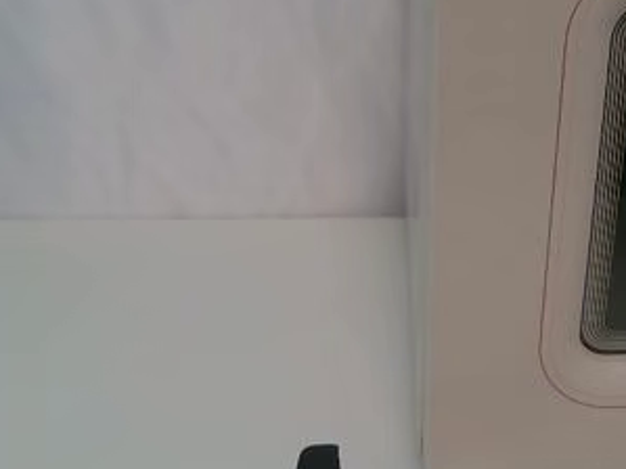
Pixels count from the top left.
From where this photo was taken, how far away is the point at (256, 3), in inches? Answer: 20.5 in.
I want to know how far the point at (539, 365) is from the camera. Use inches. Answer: 11.4 in.
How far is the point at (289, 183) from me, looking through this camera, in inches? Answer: 22.7 in.
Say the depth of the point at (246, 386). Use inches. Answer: 16.4 in.
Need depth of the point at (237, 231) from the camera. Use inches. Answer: 22.4 in.
